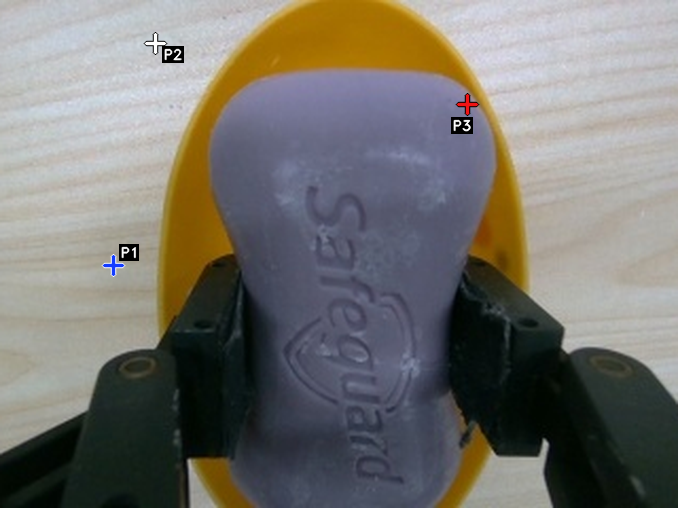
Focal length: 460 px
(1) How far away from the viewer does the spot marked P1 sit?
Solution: 14.3 cm.
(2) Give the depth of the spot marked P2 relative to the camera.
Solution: 13.4 cm.
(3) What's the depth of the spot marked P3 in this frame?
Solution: 7.6 cm.
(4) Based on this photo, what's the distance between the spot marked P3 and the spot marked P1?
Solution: 11.9 cm.
